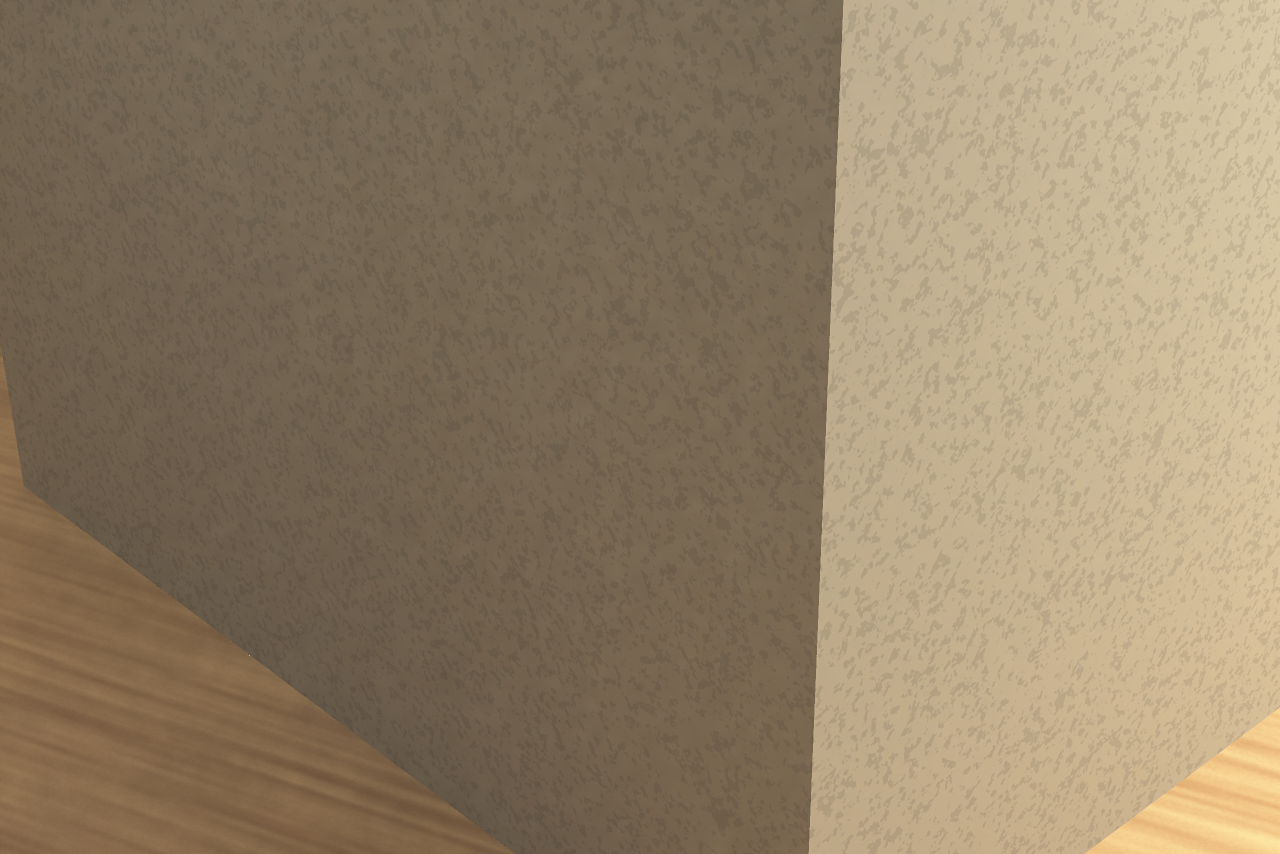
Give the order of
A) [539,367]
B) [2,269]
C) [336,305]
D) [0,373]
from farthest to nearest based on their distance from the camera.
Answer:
[0,373] > [2,269] > [336,305] > [539,367]

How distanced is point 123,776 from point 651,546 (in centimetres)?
15.3

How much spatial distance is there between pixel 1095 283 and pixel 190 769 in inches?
8.61

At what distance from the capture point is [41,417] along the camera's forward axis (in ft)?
1.897

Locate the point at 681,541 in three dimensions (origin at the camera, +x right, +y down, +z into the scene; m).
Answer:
(0.007, 0.019, 0.407)

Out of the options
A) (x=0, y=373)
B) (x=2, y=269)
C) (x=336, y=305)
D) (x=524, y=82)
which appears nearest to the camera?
(x=524, y=82)

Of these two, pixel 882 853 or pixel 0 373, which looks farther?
pixel 0 373

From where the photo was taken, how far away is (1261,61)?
1.364 ft

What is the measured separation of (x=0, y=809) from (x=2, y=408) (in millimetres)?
159

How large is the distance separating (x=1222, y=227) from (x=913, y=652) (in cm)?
9.3

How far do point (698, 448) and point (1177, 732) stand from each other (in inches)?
6.00

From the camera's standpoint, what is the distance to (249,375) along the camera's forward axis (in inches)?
19.51

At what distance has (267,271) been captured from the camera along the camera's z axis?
0.475 meters

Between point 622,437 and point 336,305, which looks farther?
point 336,305

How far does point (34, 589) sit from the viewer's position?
0.565 meters

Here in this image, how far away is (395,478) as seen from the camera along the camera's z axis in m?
0.468

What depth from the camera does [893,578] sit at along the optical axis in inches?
15.69

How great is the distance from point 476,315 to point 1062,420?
0.333 ft

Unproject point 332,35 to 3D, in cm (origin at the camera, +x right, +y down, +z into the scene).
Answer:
(-5.3, -6.8, 42.8)

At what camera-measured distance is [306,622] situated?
517 millimetres

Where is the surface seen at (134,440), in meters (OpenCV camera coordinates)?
(-0.112, 0.003, 0.546)

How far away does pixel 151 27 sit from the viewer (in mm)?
473
